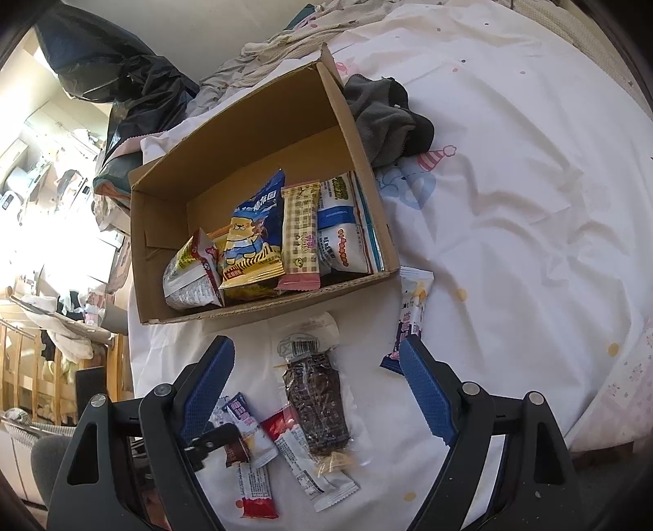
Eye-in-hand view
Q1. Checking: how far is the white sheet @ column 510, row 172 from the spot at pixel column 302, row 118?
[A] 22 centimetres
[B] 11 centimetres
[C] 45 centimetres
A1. [A] 22 centimetres

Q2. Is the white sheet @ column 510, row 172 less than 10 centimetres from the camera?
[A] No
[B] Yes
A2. [A] No

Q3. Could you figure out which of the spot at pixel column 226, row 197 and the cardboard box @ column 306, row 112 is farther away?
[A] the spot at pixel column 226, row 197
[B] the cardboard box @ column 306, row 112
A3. [A] the spot at pixel column 226, row 197

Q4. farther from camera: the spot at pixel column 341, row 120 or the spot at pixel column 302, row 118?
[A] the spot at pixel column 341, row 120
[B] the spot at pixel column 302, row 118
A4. [B] the spot at pixel column 302, row 118

